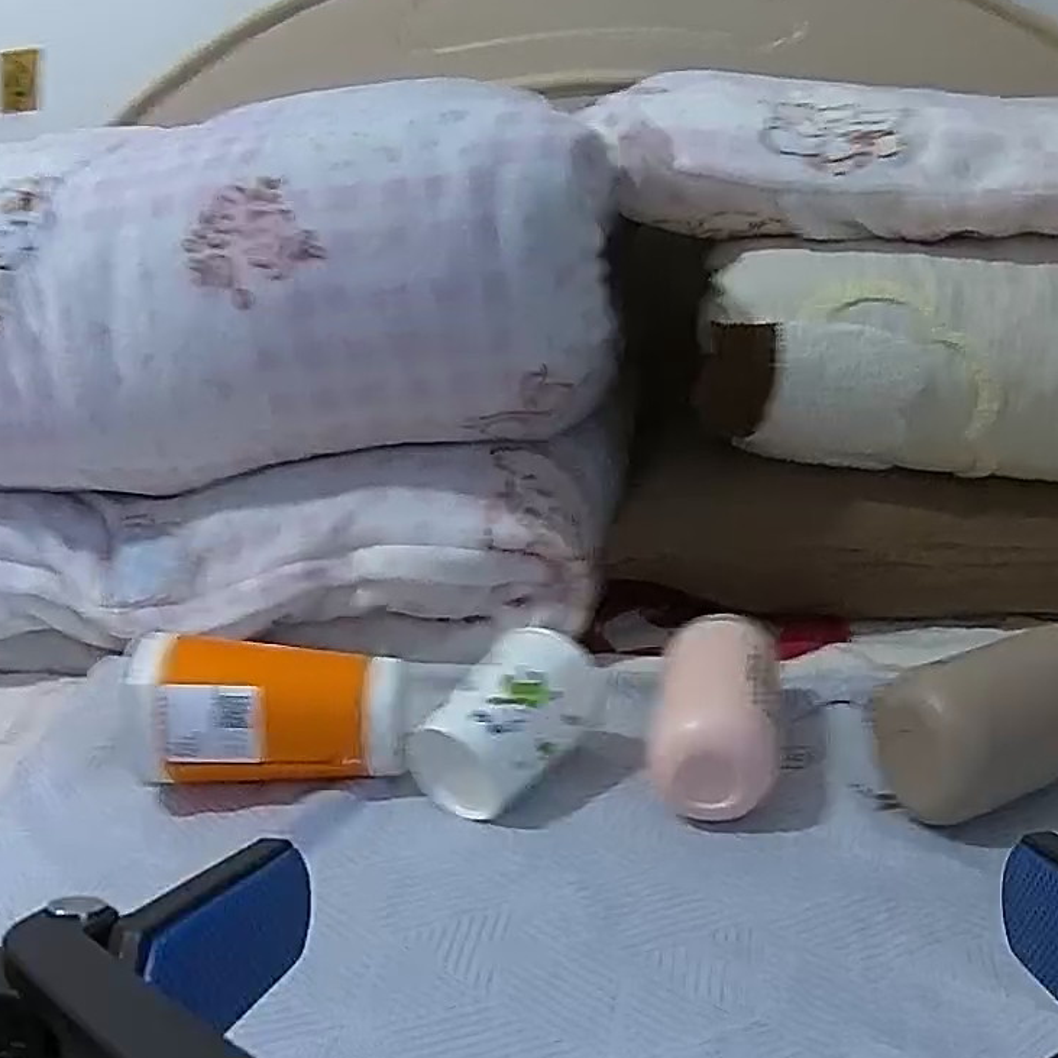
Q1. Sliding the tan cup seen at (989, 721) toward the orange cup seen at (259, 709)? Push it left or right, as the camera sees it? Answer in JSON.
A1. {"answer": "left"}

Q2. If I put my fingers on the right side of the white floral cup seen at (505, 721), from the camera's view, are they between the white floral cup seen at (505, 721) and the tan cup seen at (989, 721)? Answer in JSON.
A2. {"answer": "yes"}

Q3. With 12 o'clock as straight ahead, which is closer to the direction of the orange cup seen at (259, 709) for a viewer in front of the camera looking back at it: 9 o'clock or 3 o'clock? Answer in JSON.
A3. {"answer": "3 o'clock"}

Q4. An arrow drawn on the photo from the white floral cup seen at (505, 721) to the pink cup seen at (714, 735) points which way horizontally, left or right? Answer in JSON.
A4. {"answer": "right"}

